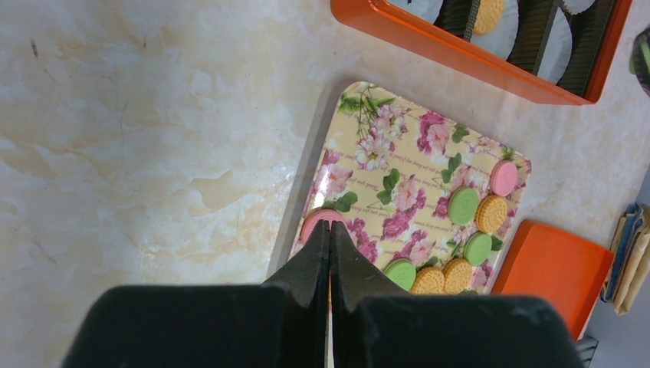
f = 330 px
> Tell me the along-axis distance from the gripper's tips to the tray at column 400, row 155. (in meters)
0.150 m forward.
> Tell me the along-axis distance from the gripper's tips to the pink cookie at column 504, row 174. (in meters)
0.189 m forward.
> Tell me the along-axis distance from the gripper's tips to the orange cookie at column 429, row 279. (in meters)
0.079 m forward.
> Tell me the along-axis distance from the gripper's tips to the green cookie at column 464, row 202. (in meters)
0.146 m forward.
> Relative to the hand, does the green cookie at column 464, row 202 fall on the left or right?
right
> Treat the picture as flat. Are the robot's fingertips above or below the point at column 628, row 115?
Below.
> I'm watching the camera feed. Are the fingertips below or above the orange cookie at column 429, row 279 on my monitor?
Above.
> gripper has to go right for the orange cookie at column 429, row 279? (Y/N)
Y.
